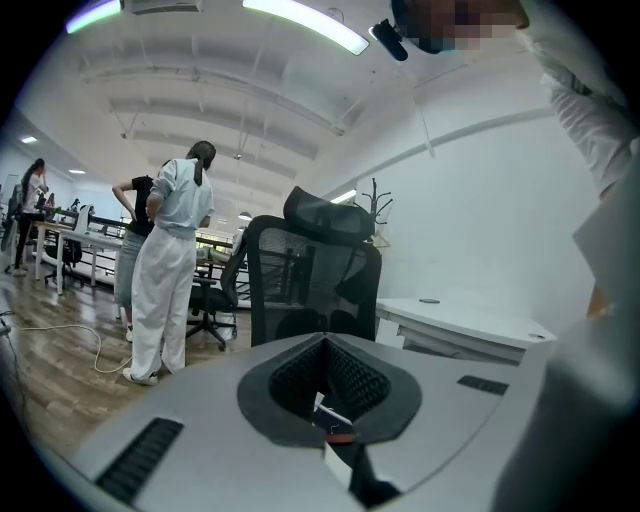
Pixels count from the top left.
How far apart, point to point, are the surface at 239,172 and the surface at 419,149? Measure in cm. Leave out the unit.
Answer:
504.4
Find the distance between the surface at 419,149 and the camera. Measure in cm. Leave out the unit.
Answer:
114.0
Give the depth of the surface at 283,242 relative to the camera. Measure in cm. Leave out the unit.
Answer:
46.5
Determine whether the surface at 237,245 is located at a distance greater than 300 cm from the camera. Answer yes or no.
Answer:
no
